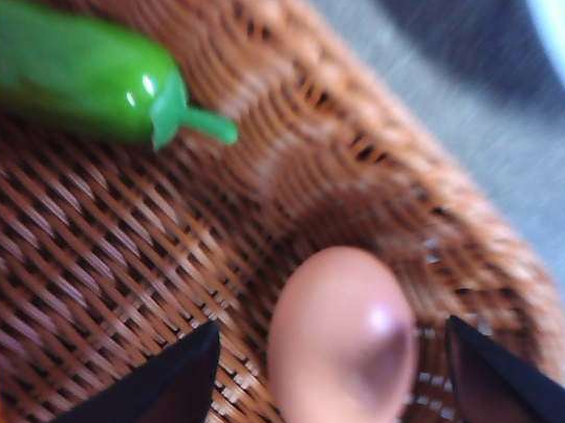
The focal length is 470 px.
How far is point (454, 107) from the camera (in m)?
0.199
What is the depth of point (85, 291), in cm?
14.7
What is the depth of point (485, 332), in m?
0.143
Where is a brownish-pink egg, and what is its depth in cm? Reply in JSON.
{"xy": [342, 348], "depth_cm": 13.0}
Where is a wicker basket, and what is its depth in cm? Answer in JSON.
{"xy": [453, 228], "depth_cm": 13.0}
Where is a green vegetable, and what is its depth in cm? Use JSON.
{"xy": [84, 75], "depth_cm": 11.9}
